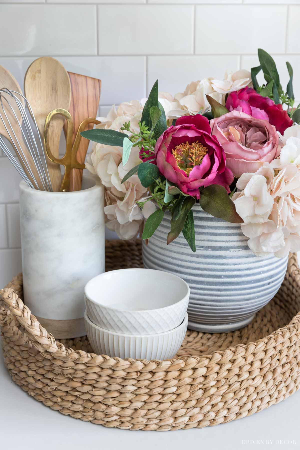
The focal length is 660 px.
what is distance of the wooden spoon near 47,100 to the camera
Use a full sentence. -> The wooden spoon near 47,100 lies at roughly 0.812 meters from the camera.
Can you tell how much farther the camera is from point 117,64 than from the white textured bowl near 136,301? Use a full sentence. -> Relative to the white textured bowl near 136,301, point 117,64 is further back by 0.146 meters.
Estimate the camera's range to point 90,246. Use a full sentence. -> The z-distance from the camera to point 90,246 is 0.795 meters.
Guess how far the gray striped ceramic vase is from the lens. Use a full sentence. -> The camera is separated from the gray striped ceramic vase by 0.752 meters.
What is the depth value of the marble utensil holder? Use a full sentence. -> The distance from the camera to the marble utensil holder comes out to 0.776 meters.
